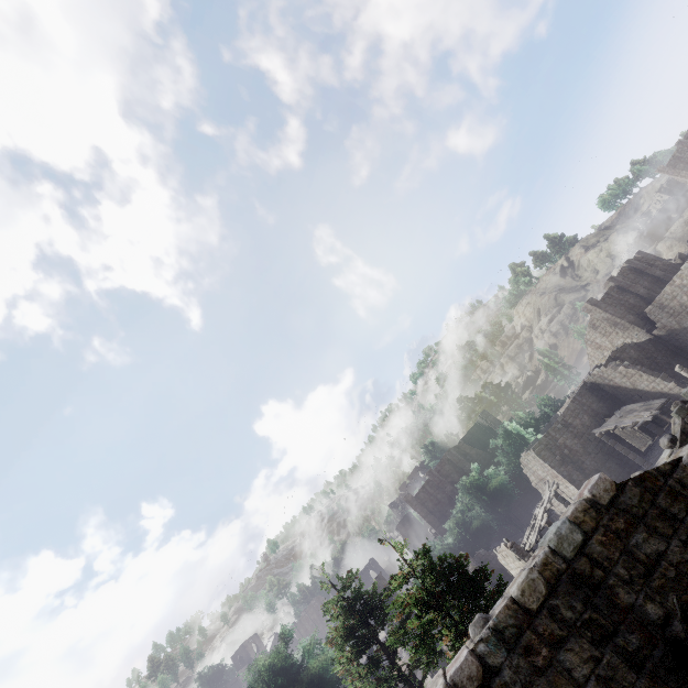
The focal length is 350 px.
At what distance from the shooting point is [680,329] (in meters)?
34.9

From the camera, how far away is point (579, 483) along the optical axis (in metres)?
29.7

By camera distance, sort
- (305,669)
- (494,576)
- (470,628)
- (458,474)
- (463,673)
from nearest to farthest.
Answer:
(463,673) → (470,628) → (305,669) → (494,576) → (458,474)

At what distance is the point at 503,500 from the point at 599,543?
41375 mm

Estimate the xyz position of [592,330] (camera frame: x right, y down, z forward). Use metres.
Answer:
(30.10, -1.56, 42.45)

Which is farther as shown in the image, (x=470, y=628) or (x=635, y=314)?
(x=635, y=314)

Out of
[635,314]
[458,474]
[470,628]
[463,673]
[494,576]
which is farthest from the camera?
[458,474]

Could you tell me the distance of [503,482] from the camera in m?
42.3

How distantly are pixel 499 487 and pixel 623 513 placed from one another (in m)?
40.9

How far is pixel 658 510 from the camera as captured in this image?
6.57 m

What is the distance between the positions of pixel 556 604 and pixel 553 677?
994 millimetres

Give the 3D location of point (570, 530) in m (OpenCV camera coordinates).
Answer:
(4.25, 3.48, 6.56)

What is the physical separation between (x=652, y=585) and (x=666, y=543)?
31.6 inches

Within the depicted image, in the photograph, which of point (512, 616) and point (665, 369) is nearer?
point (512, 616)

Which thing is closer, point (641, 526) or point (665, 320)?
point (641, 526)

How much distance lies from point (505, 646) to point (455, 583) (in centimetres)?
736

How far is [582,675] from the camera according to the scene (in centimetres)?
555

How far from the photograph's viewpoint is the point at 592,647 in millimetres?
5702

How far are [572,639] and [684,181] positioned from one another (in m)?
106

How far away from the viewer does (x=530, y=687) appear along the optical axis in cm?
557

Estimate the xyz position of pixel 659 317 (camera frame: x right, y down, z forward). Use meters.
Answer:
(32.09, -2.65, 35.63)

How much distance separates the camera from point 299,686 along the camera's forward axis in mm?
30065

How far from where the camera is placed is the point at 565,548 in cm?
642
